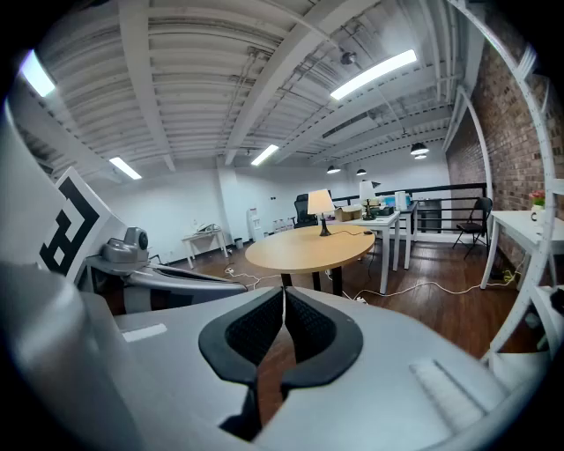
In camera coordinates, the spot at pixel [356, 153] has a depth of 525.3 cm.
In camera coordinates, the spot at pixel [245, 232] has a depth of 428.5 cm.
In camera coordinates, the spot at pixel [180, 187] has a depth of 319.9 cm.
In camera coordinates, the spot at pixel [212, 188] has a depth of 376.3 cm.
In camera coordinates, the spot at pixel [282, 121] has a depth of 268.3 cm.
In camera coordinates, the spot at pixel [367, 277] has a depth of 142.9 cm.
